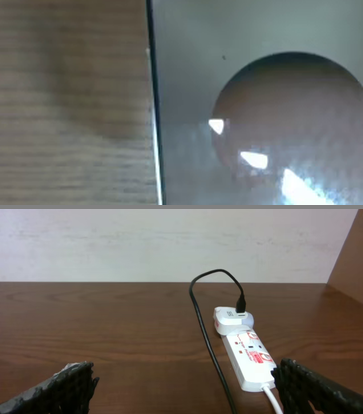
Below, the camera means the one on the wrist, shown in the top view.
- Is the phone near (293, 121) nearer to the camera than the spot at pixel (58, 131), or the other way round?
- the phone near (293, 121)
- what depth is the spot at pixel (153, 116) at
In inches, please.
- 5 inches
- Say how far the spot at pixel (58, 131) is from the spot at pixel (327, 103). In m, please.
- 0.08 metres
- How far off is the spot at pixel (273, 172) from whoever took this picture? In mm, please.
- 123 millimetres
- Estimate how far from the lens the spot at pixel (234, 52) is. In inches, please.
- 4 inches
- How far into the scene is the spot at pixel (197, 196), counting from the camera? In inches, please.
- 5 inches
